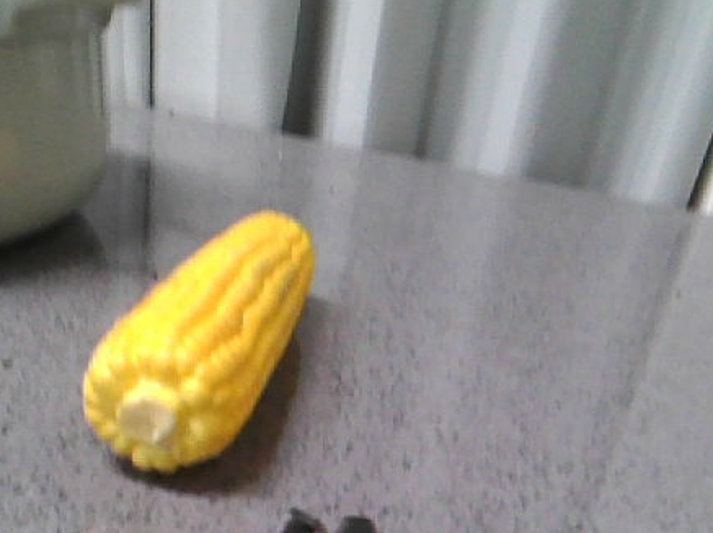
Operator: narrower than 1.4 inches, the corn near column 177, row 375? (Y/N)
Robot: N
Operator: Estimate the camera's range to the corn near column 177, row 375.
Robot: The corn near column 177, row 375 sits about 22.4 centimeters away.
